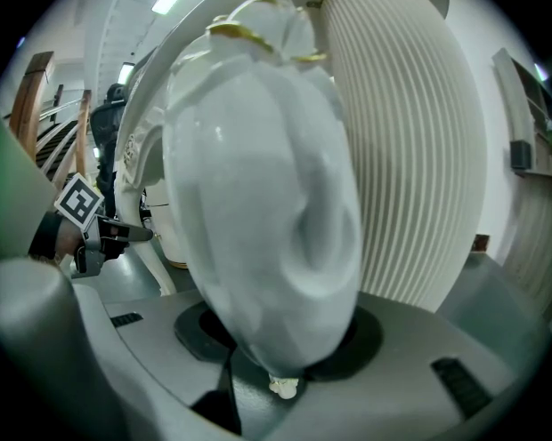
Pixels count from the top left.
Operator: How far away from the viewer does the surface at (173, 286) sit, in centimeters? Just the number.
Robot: 26.7
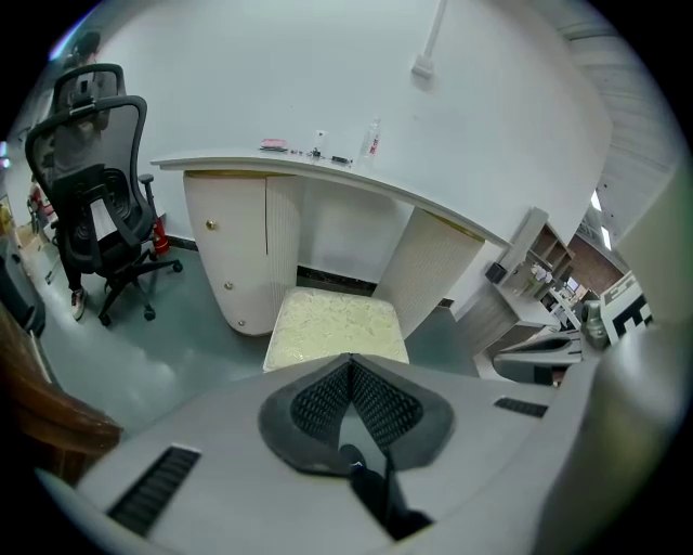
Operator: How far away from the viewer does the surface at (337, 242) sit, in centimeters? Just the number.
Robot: 79.4
